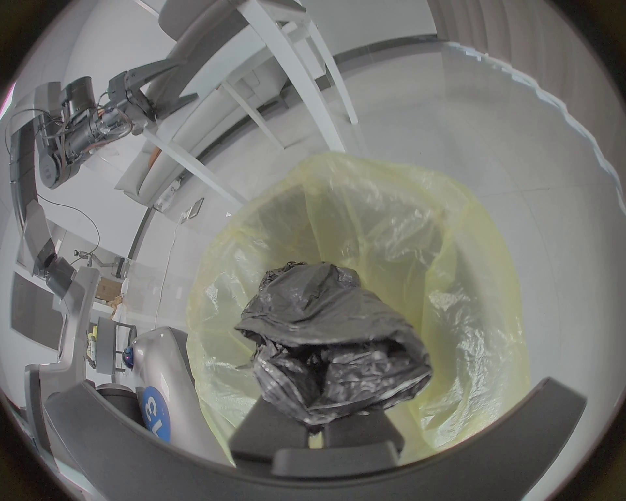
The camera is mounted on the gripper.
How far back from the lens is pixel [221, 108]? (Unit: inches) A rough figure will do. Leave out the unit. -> 36
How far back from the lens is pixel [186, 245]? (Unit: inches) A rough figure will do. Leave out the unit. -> 29
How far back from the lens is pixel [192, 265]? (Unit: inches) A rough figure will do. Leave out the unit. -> 25
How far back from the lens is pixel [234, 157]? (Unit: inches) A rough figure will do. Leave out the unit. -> 31
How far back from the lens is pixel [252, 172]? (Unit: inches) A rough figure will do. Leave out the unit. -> 25
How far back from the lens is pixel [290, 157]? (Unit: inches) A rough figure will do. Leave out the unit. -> 21
